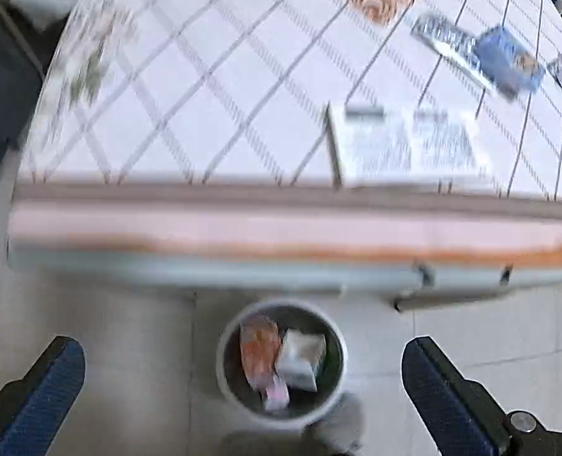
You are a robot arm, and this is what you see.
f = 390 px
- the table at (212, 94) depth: 338 mm
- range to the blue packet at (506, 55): 377 mm
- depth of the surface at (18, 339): 843 mm
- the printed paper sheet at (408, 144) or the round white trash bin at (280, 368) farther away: The round white trash bin
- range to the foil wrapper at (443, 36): 417 mm
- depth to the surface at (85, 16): 356 mm
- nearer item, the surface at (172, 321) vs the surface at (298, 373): The surface at (298, 373)
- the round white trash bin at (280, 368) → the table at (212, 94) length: 556 mm
